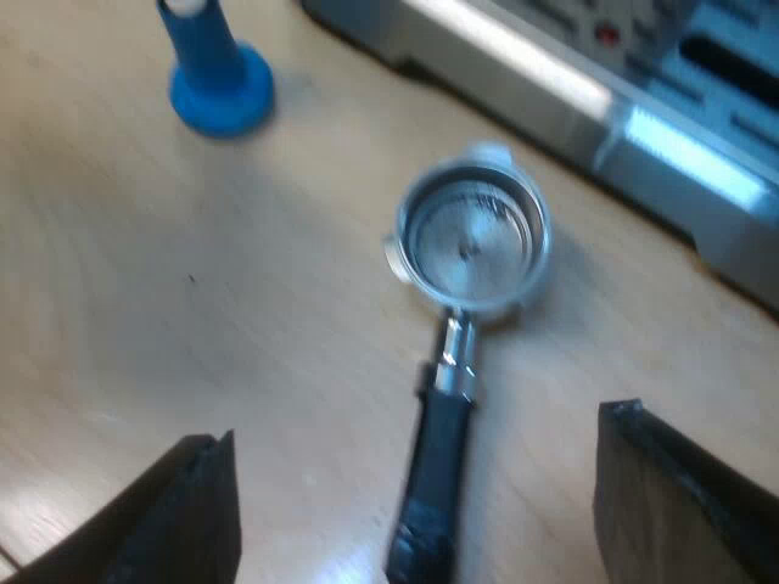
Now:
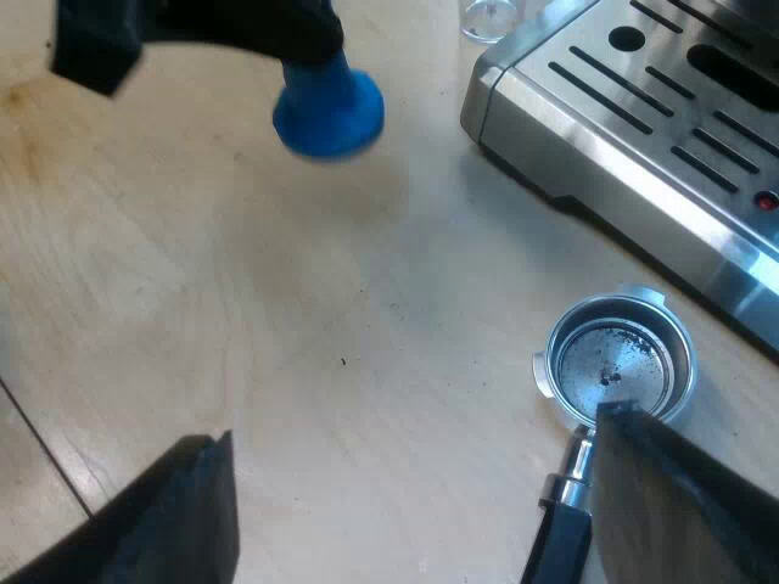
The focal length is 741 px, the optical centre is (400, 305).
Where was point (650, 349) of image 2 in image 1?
[505, 215]
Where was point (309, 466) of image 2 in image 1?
[170, 398]
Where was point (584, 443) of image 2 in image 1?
[451, 324]
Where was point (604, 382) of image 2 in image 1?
[463, 257]
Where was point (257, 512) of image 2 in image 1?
[120, 456]
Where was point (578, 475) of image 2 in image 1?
[448, 357]
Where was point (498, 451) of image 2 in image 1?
[370, 346]
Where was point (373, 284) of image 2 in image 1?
[210, 187]
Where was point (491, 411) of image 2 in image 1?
[357, 306]
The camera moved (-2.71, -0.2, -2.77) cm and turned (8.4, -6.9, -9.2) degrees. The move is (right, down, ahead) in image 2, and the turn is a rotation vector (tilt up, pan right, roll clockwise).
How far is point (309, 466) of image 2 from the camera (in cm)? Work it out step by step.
Same point in image 1: (170, 398)
Lens distortion: small
Without the rotation = (170, 398) rotated by (-8.4, 6.9, 9.2) degrees = (240, 475)
Disparity in x = 240 − 309 = -69 px
Pixels from centre = 240 − 400 = -160 px
Depth = (focal length × move right − pixels from centre × move ahead) / disparity = (741 × (-2.71) − (-160) × (-2.77)) / (-69) = (-2008.11 − 443.2) / (-69) = -2451.31 / (-69) = 35.5 cm
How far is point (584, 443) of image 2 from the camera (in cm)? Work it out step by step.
Same point in image 1: (451, 324)
Lens distortion: small
Without the rotation = (451, 324) rotated by (-8.4, 6.9, 9.2) degrees = (530, 450)
Disparity in x = 530 − 584 = -54 px
Pixels from centre = 530 − 400 = 130 px
Depth = (focal length × move right − pixels from centre × move ahead) / disparity = (741 × (-2.71) − 130 × (-2.77)) / (-54) = (-2008.11 − (-360.1)) / (-54) = -1648.01 / (-54) = 30.5 cm
